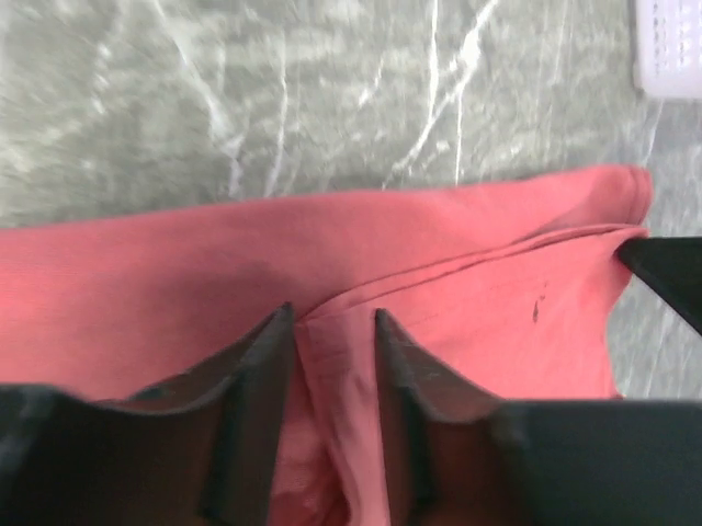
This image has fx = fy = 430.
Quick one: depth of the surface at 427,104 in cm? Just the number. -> 20.3
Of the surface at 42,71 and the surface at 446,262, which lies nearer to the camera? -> surface at 42,71
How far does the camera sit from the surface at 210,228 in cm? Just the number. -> 14.0
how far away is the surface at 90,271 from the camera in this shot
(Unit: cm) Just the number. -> 12.4
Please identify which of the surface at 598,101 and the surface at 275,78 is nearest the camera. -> surface at 275,78
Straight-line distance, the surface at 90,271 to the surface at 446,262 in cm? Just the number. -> 13.4
